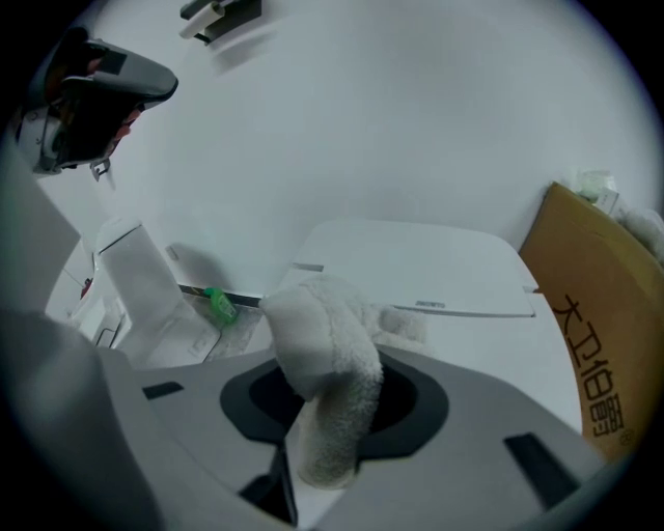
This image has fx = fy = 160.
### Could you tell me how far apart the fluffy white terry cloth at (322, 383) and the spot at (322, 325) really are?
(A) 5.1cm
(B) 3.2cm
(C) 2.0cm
B

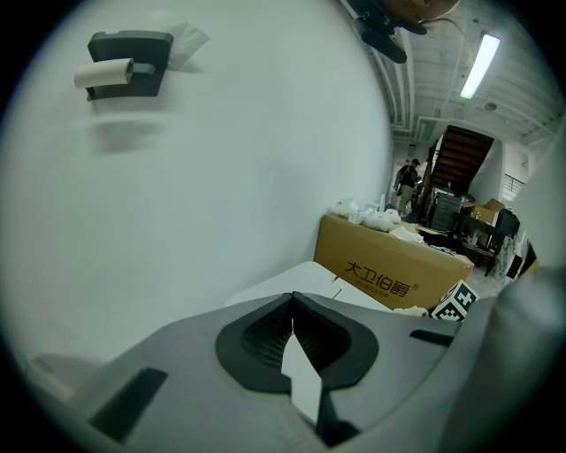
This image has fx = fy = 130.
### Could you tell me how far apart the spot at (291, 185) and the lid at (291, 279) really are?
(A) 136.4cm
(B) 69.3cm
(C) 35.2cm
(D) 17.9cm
C

